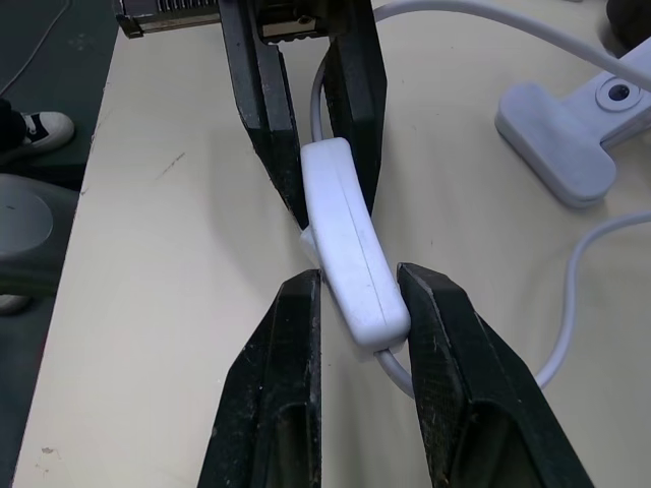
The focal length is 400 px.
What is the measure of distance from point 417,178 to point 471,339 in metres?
0.15

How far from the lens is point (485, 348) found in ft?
0.22

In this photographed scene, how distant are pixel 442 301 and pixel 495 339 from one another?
0.01 m

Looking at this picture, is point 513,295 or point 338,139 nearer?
point 338,139

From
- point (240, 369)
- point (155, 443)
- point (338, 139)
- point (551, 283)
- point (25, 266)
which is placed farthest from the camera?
point (25, 266)

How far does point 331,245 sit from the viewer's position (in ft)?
0.31

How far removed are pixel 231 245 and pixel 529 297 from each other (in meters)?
0.14

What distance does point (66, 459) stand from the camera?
0.15 metres

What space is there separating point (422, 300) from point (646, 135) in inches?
9.28

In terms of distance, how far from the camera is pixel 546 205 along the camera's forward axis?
0.674ft

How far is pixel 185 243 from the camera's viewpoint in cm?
18.5

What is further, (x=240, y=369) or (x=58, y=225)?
(x=58, y=225)

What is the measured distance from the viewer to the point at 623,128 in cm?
20.0

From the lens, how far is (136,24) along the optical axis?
0.13m

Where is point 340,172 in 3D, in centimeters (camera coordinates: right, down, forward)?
(0.5, -1.8, 10.4)

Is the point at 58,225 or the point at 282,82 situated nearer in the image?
the point at 282,82

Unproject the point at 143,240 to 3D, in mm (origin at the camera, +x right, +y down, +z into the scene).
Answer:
(-81, -2, 185)

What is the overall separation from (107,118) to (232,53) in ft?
0.44

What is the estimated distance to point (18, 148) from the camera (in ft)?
3.10

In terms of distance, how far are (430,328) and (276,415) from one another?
33 millimetres

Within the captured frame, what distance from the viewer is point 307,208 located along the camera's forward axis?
102 millimetres

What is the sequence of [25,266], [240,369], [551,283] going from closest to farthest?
[240,369] < [551,283] < [25,266]

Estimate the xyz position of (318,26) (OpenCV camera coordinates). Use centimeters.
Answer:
(0.0, -7.0, 12.9)
